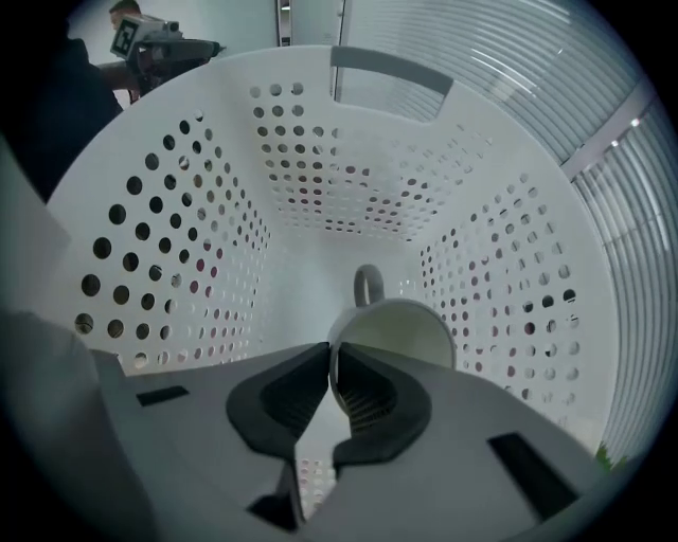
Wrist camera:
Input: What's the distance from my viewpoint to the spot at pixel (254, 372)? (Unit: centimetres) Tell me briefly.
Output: Close to 6.6 cm.
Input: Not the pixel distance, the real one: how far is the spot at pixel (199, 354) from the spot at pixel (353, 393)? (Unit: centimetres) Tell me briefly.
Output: Roughly 23.9 cm in a straight line.
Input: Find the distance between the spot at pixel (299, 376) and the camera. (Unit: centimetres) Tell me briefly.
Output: It's 7.6 cm away.
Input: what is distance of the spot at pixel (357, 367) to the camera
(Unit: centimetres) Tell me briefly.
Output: 8.1 cm or so.
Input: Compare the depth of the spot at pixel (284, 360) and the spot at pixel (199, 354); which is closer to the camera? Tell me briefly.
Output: The spot at pixel (284, 360) is closest.
